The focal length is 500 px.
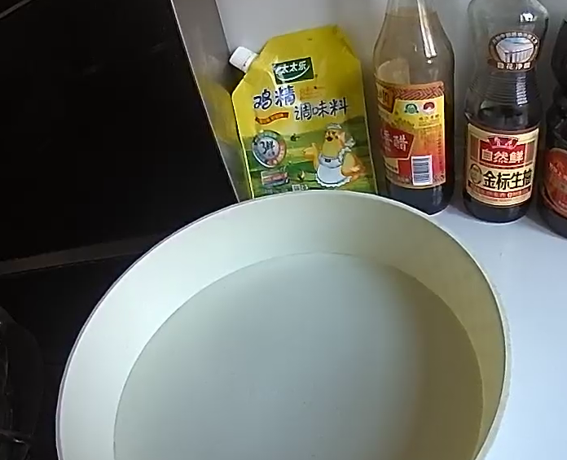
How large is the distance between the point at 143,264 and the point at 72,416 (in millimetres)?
126

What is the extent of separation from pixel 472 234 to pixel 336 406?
0.21m

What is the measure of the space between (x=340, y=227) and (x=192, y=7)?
0.23 m

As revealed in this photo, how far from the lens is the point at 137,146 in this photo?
0.45 metres

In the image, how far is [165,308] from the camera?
394mm

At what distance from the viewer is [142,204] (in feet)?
1.62

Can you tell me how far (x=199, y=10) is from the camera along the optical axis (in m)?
0.40

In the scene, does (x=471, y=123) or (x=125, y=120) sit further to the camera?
(x=125, y=120)

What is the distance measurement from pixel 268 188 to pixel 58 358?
0.860 feet

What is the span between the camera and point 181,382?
344mm

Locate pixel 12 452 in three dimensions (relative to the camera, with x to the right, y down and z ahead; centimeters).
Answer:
(-21.9, 14.9, 31.8)

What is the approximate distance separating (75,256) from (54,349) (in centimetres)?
13.8

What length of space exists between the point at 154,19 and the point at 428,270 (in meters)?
0.29

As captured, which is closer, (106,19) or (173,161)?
(106,19)

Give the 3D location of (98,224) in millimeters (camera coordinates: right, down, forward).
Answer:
(-202, -15, 522)

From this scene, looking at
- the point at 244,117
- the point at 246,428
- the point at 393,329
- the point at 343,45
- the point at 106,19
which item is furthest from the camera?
the point at 244,117

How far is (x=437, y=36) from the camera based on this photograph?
35.5 centimetres

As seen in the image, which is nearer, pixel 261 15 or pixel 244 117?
pixel 261 15

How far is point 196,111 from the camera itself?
1.368 feet

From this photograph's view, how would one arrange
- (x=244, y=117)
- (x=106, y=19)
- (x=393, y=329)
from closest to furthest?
(x=393, y=329), (x=106, y=19), (x=244, y=117)

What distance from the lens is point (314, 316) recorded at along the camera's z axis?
0.36 meters

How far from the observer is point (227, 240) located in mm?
400

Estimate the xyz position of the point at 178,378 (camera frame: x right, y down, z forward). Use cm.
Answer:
(-7.9, 10.3, 34.8)
